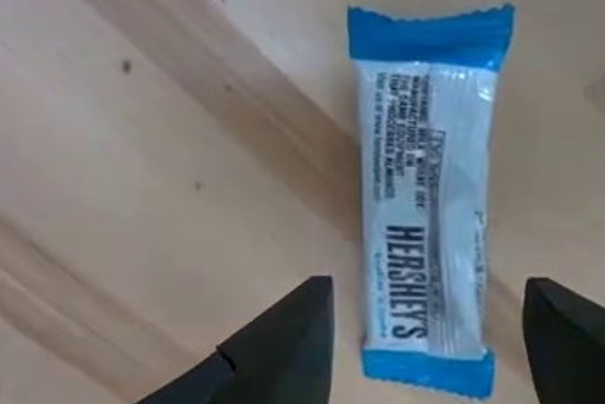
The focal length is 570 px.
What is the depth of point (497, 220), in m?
0.144
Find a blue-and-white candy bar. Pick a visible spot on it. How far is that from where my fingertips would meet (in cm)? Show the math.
Where the fingertips would meet: at (445, 309), depth ≈ 10.9 cm
Blue-and-white candy bar: at (428, 243), depth ≈ 12.9 cm
Ahead = object depth - fingertip depth = 12.9 - 10.9 = 2.0 cm
Right of the fingertips ≈ -0.2 cm
Down from the fingertips ≈ -1.1 cm
Distance = sqrt(ahead^2 + right^2 + down^2) = sqrt(2.0^2 + (-0.2)^2 + (-1.1)^2) = 2.3 cm
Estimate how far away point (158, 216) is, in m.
0.144
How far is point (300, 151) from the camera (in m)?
0.139
